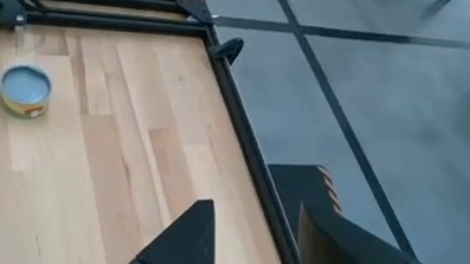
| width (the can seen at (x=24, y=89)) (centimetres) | 6.0 |
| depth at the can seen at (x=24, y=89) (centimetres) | 57.8 |
